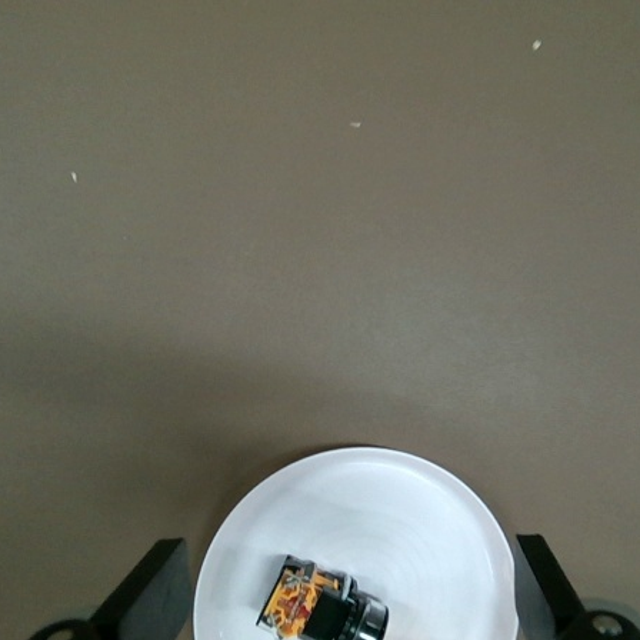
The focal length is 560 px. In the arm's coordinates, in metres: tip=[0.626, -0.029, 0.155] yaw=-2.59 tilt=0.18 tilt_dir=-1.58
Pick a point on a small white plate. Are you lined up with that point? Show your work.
Small white plate: pixel (372, 522)
Going straight down, the gripper lands at: (340, 459)
Offset right in the image ≈ 0.019 m
Offset up in the image ≈ -0.039 m
Image right, in the arm's axes = (cos(yaw), sin(yaw)) = (cos(-2.59), sin(-2.59)) = (-0.852, -0.524)
Image up, in the arm's axes = (-sin(yaw), cos(yaw)) = (0.524, -0.852)
Move = offset right * image right + offset up * image up = 0.019 * (-0.852, -0.524) + (-0.039) * (0.524, -0.852) = (-0.037, 0.023) m
New position = tip + move = (0.626, -0.029) + (-0.037, 0.023) = (0.589, -0.006) m
Length of the move = sqrt((-0.037)^2 + 0.023^2) = 0.044 m
Lined up (within 0.02 m)? 0.044 >= 0.02, so no
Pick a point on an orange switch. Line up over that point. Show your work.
Orange switch: pixel (320, 612)
Going straight down, the gripper lands at: (340, 459)
Offset right in the image ≈ -0.011 m
Offset up in the image ≈ -0.079 m
Image right, in the arm's axes = (cos(yaw), sin(yaw)) = (cos(-2.59), sin(-2.59)) = (-0.852, -0.524)
Image up, in the arm's axes = (-sin(yaw), cos(yaw)) = (0.524, -0.852)
Move = offset right * image right + offset up * image up = -0.011 * (-0.852, -0.524) + (-0.079) * (0.524, -0.852) = (-0.032, 0.073) m
New position = tip + move = (0.626, -0.029) + (-0.032, 0.073) = (0.594, 0.044) m
Length of the move = sqrt((-0.032)^2 + 0.073^2) = 0.080 m
Lined up before the move (within 0.02 m)? 0.080 >= 0.02, so no
